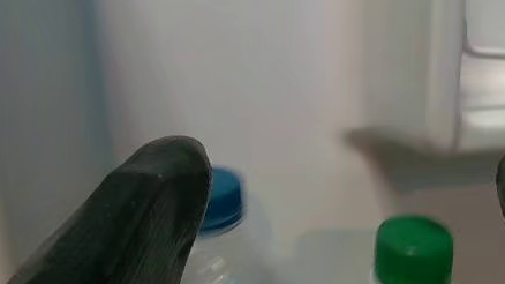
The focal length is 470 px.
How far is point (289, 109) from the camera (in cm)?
20.3
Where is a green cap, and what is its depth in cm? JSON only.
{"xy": [413, 258], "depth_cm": 17.6}
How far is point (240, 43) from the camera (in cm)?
19.0
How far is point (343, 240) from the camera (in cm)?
22.7
